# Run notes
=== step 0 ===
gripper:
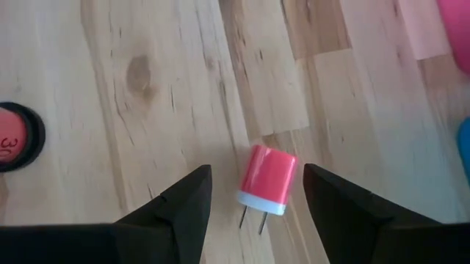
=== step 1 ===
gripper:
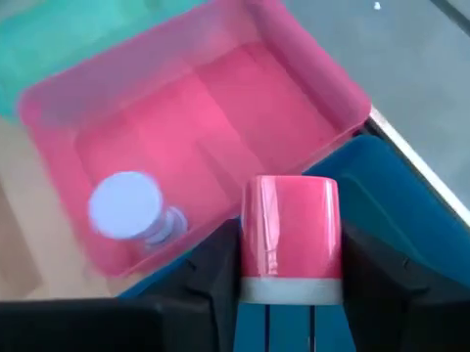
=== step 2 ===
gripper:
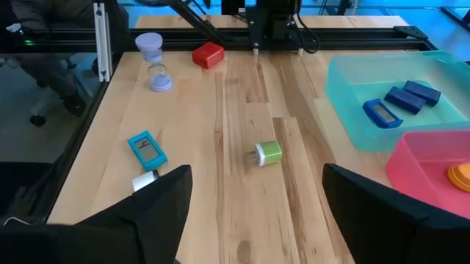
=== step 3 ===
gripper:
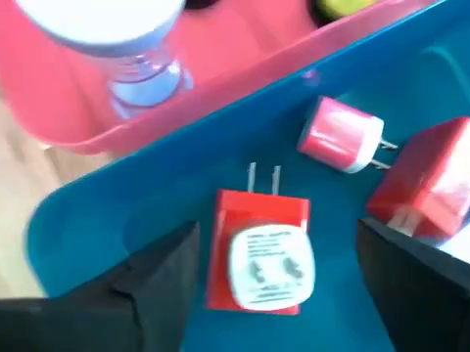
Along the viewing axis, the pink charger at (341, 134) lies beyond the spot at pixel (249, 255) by 3.8 centimeters.
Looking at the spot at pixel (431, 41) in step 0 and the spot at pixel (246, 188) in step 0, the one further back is the spot at pixel (431, 41) in step 0.
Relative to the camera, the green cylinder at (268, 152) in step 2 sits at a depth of 34.7 centimeters.
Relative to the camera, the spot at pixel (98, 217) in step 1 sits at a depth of 20.5 centimeters.
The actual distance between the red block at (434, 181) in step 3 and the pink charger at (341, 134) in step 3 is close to 4.9 centimeters.
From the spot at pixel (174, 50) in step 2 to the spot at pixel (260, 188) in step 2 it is 39.4 centimeters.
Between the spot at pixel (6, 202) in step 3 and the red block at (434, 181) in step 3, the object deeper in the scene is the spot at pixel (6, 202) in step 3.
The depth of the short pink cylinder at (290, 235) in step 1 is 8.8 centimeters.
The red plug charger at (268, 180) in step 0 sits 14.6 centimeters from the camera.
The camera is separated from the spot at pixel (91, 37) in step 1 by 38.6 centimeters.
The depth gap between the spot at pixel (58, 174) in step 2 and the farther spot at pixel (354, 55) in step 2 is 10.5 centimeters.
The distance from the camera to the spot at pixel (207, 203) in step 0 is 9.4 centimeters.
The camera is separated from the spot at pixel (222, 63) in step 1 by 36.0 centimeters.
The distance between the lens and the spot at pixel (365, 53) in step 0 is 17.3 centimeters.
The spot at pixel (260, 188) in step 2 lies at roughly 34.1 centimeters from the camera.
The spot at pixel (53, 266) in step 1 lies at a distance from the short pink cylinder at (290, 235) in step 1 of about 28.3 centimeters.
